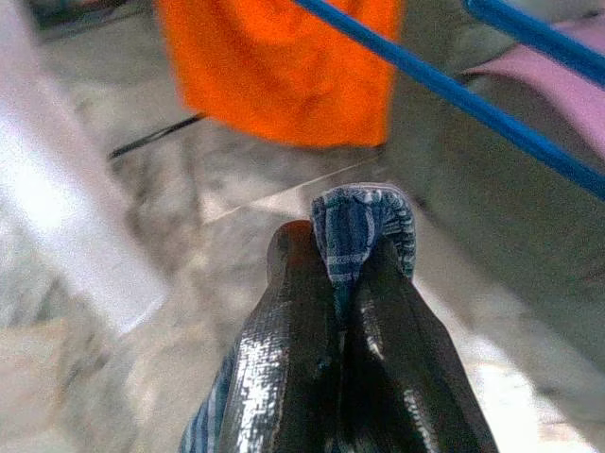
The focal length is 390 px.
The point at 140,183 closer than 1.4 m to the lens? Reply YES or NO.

YES

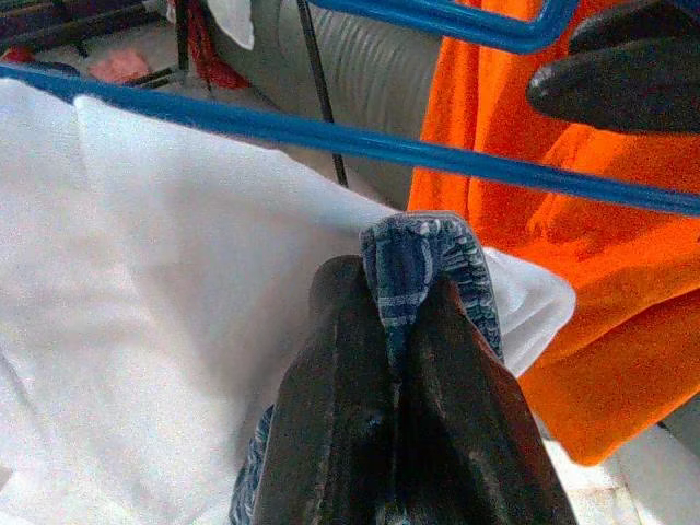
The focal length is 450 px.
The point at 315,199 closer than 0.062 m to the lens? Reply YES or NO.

NO

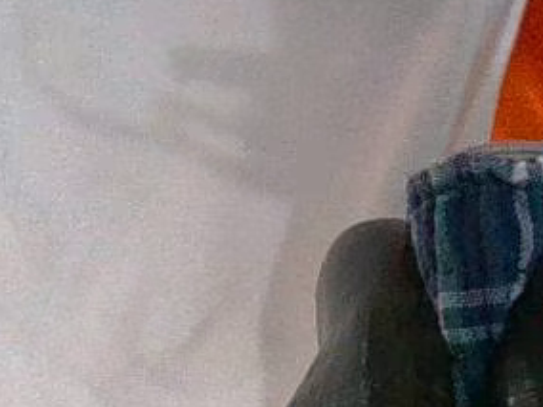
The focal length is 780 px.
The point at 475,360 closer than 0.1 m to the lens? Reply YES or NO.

YES

